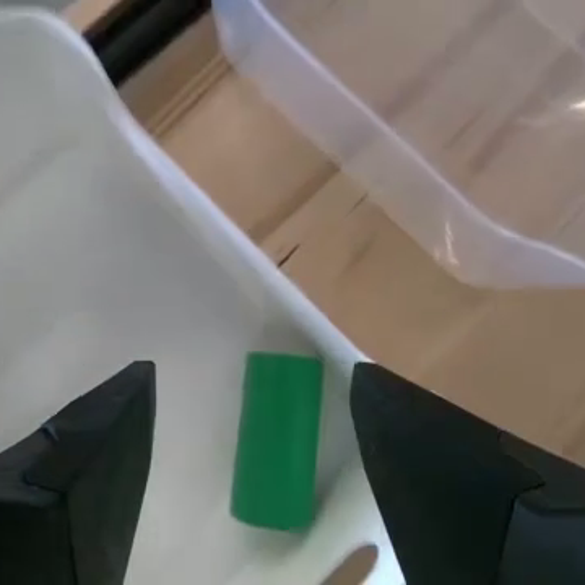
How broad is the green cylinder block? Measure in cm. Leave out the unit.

3.0

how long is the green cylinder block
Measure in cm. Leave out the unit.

6.4

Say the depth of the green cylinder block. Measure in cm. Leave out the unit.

19.6

